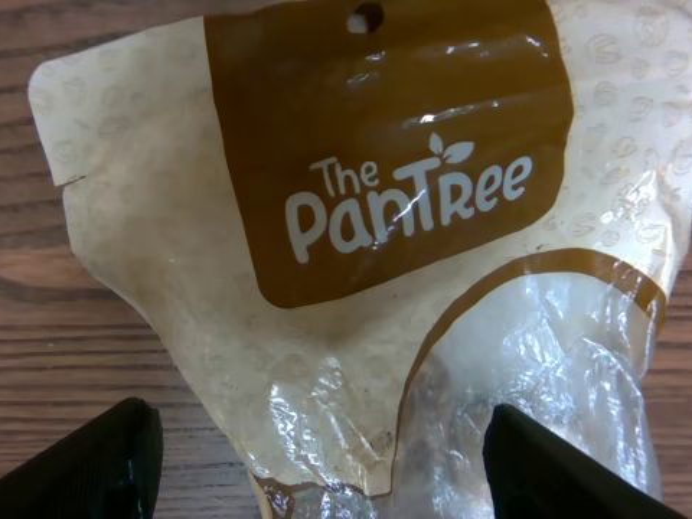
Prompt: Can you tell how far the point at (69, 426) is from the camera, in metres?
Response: ~0.136m

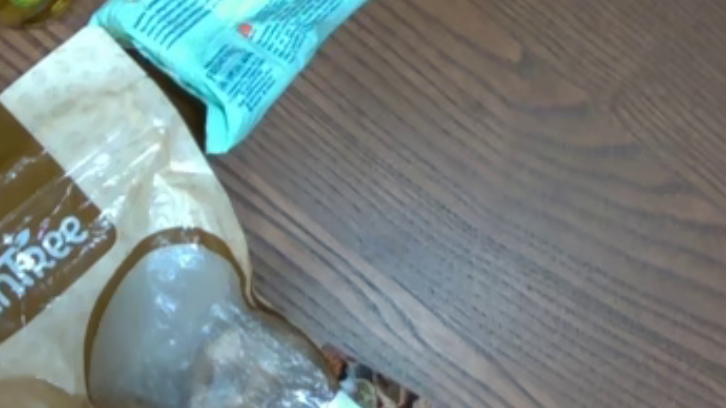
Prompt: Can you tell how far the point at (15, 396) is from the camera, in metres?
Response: ~0.220m

